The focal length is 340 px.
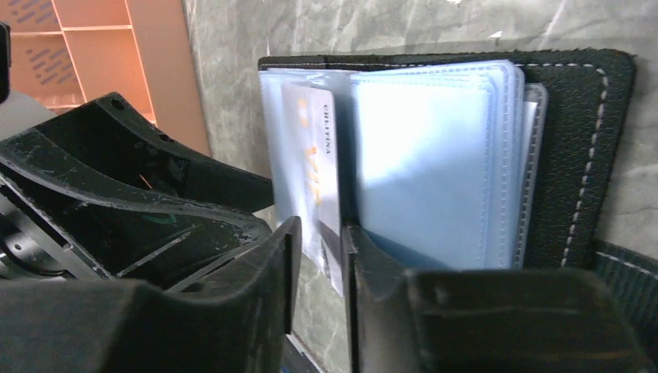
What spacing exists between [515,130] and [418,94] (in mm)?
28

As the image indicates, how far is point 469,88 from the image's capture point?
8.1 cm

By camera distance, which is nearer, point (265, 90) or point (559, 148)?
point (559, 148)

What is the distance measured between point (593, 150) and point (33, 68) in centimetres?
61.7

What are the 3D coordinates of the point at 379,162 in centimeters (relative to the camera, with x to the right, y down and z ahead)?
(1.5, -0.8, 11.6)

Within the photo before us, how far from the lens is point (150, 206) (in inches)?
6.32

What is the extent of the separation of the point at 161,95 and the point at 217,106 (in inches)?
2.41

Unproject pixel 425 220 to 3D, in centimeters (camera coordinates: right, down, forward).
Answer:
(2.8, 1.1, 10.5)

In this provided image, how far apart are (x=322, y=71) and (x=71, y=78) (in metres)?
0.510

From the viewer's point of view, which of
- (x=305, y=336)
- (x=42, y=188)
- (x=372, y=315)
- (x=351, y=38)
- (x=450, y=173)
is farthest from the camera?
(x=305, y=336)

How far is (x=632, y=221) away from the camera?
7.0 centimetres

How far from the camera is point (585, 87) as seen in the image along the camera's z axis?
6.9 centimetres

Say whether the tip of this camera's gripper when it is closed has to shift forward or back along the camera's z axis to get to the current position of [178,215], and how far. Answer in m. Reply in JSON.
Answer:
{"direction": "forward", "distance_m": 0.022}

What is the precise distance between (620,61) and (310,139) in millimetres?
102

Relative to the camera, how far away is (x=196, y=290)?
7.5 centimetres

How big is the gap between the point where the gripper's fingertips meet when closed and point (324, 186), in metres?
0.020

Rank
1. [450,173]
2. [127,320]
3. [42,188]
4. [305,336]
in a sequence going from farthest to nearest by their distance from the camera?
[305,336], [42,188], [450,173], [127,320]

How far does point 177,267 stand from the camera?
183mm

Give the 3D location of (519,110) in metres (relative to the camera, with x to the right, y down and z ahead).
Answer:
(0.042, -0.017, 0.075)

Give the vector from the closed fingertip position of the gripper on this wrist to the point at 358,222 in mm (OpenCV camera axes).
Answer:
(15, -3, -12)

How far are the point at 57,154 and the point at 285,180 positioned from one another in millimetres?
106

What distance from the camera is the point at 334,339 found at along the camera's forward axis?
0.212 m

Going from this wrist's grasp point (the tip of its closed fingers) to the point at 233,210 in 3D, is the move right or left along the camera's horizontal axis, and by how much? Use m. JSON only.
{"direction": "left", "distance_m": 0.047}

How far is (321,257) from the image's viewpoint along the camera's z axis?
160mm

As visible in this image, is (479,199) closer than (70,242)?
Yes

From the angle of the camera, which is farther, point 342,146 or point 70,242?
point 70,242

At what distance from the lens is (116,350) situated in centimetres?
3.6
